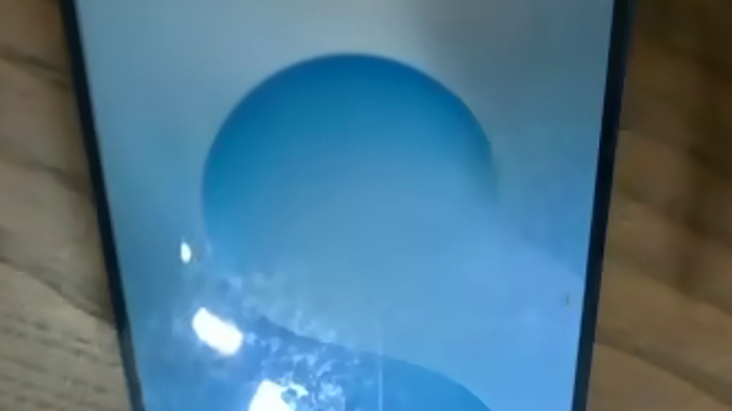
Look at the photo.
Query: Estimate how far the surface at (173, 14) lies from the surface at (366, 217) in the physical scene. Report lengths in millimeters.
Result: Just about 37mm.
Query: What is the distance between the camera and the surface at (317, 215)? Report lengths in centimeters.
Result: The camera is 10.2cm from the surface at (317, 215).
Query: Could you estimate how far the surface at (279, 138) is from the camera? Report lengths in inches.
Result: About 3.9in.
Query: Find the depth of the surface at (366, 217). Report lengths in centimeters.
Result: About 10.3cm.
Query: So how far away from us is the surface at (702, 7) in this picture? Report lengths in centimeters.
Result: 10.5cm or so.
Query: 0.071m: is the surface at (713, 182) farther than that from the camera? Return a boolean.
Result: true
